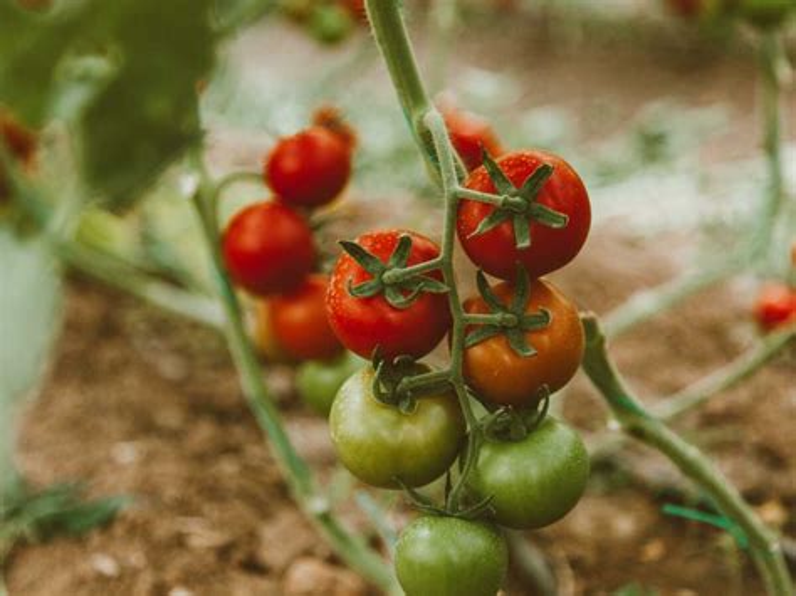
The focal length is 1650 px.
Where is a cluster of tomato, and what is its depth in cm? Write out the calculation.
Pixel: (293, 254)
Opposite edges: (299, 392), (316, 113)
Apparent size = √((316 - 299)² + (392 - 113)²) = 280 px
Physical size ≈ 12.7 cm
Distance = focal length · physical size / apparent size = 1650 · 12.7 / 280 = 74.8 cm
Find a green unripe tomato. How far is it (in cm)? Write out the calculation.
Pixel: (393, 435)
Opposite edges: (329, 420), (459, 449)
Apparent size = √((459 - 329)² + (449 - 420)²) = 133 px
Physical size ≈ 4.7 cm
Distance = focal length · physical size / apparent size = 1650 · 4.7 / 133 = 58.3 cm
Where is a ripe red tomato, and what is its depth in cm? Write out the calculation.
Pixel: (541, 235)
Opposite edges: (467, 254), (581, 185)
Apparent size = √((581 - 467)² + (254 - 185)²) = 133 px
Physical size ≈ 4.6 cm
Distance = focal length · physical size / apparent size = 1650 · 4.6 / 133 = 57.1 cm
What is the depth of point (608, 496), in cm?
94.3
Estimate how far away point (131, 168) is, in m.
0.760
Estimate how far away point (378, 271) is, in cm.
57.1
